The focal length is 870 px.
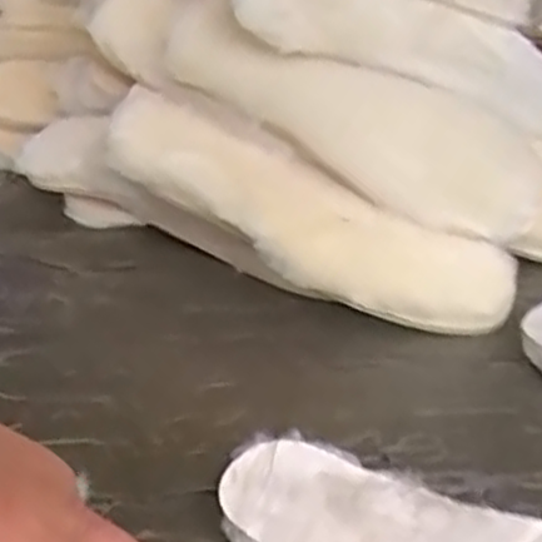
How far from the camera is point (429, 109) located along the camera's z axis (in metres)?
0.574

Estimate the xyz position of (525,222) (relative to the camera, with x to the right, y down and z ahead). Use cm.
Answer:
(15.9, -3.1, 54.5)

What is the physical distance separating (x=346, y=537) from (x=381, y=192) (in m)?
0.257

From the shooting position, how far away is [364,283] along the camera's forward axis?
517 millimetres

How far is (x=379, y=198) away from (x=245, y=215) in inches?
3.39

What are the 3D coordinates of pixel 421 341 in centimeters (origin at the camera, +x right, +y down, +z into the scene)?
(9.0, 4.2, 52.1)

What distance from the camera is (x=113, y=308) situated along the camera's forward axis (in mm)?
530

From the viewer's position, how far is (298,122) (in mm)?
569

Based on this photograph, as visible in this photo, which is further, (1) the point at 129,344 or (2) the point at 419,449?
(1) the point at 129,344

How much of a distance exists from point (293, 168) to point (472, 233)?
0.396 feet

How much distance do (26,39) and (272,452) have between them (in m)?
0.572

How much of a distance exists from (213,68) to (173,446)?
27.8 centimetres

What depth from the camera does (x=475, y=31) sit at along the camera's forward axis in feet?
2.008

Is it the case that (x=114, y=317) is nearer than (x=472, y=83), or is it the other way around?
(x=114, y=317)

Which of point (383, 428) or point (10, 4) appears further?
point (10, 4)

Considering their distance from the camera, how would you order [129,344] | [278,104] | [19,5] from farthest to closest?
[19,5] → [278,104] → [129,344]

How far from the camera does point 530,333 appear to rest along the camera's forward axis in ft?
1.650

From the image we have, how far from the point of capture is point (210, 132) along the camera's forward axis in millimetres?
573

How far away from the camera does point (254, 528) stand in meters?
0.352

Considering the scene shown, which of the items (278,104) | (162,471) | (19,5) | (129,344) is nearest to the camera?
(162,471)

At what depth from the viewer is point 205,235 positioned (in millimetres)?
573

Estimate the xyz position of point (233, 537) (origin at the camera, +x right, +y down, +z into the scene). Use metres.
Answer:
(-0.016, 0.111, 0.356)

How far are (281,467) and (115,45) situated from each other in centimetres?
35.3
